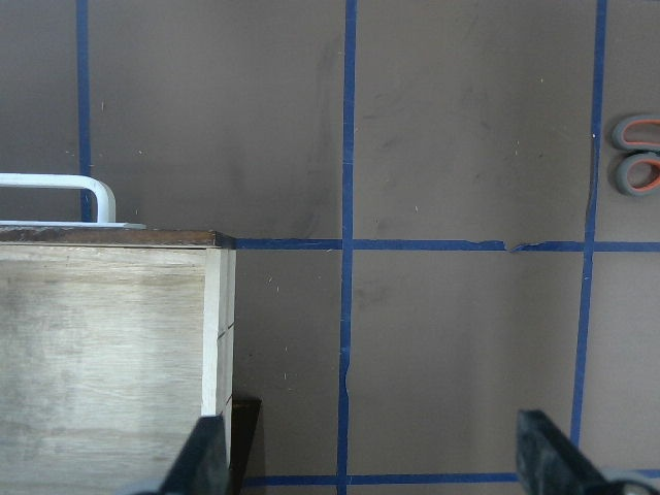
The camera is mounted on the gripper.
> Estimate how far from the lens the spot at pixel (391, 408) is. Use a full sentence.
Seen from the camera, the spot at pixel (391, 408) lies at a depth of 478 millimetres.
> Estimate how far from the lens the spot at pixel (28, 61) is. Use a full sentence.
Seen from the camera, the spot at pixel (28, 61) lies at a depth of 429 millimetres.
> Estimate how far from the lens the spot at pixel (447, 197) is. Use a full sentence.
Seen from the camera, the spot at pixel (447, 197) lies at a depth of 458 millimetres.
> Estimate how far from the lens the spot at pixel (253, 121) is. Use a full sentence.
Seen from the camera, the spot at pixel (253, 121) lies at a depth of 443 millimetres.
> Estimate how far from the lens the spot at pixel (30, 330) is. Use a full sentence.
Seen from the camera, the spot at pixel (30, 330) lies at a depth of 338 millimetres.
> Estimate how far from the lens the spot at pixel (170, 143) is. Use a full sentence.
Seen from the camera, the spot at pixel (170, 143) lies at a depth of 442 millimetres.
